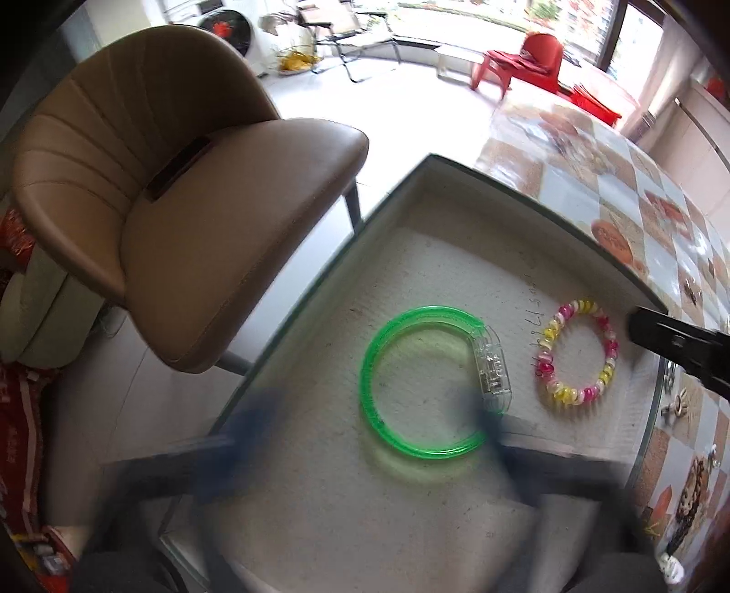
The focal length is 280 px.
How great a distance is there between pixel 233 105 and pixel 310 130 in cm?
19.8

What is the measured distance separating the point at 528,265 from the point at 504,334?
4.9 centimetres

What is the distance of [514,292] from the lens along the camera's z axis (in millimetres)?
147

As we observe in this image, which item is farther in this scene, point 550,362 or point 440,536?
point 550,362

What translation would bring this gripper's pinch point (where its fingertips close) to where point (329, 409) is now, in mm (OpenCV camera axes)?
(-19, 13, 1)

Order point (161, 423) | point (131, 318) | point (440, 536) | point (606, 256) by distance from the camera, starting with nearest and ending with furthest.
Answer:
point (440, 536) < point (606, 256) < point (131, 318) < point (161, 423)

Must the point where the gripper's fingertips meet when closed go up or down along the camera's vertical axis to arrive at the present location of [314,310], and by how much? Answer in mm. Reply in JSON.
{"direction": "up", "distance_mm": 35}

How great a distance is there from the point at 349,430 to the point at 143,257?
44.0 centimetres

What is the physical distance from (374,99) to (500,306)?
4.967 ft

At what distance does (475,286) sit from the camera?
14.9cm

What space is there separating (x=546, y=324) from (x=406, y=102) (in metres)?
1.482

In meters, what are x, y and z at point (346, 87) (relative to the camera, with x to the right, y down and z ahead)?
(-0.130, -1.301, 1.250)

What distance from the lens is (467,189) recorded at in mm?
156

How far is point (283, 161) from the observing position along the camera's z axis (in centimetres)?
38.0

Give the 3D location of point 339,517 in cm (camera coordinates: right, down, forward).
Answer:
(-1.4, 10.0, 11.1)

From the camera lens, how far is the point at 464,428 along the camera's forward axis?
123mm

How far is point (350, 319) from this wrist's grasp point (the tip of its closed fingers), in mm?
37

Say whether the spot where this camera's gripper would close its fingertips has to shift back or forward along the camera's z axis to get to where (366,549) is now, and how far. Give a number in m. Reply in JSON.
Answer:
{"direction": "back", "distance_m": 0.027}

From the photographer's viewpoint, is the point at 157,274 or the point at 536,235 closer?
the point at 536,235

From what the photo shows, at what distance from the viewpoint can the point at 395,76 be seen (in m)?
1.282

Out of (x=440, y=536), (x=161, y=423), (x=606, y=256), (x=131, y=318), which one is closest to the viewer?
(x=440, y=536)

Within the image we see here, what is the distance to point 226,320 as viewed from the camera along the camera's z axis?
12.38 inches

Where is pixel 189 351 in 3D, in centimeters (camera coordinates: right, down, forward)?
(-21.9, 4.9, 29.3)

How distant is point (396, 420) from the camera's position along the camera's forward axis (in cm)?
12.7

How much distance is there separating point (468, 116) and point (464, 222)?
1377 mm

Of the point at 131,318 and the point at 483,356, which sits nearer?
the point at 483,356

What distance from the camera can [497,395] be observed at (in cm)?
12.7
